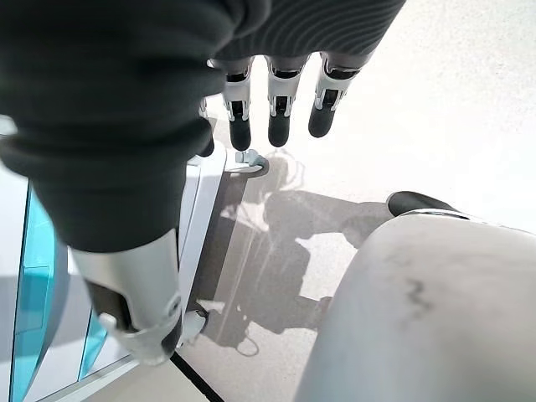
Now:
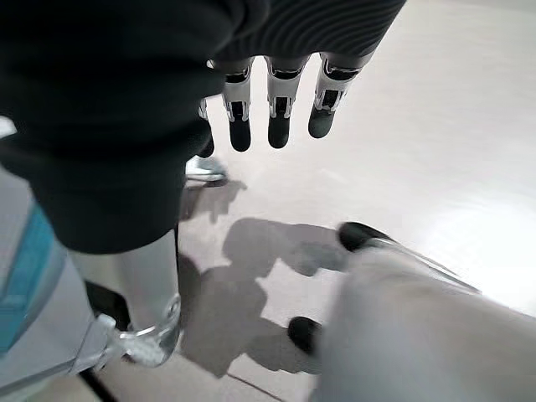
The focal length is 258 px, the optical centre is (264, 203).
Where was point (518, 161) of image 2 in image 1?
out of view
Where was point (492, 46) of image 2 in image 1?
out of view
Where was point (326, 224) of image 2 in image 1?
[375, 197]
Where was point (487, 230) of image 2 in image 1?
out of view
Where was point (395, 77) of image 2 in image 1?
[447, 21]
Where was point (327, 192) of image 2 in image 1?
[374, 163]
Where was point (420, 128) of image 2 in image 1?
[481, 77]
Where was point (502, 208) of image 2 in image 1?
out of view
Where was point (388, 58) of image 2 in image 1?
out of view
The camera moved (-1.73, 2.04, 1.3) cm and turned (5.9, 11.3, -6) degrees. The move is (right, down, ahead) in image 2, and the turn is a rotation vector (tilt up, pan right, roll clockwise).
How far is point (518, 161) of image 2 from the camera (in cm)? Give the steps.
In image 1: out of view, so can't triangulate
Depth by eye ≈ 55.2 cm
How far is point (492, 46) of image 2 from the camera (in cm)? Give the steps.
In image 1: out of view, so can't triangulate
Depth by eye ≈ 59.5 cm
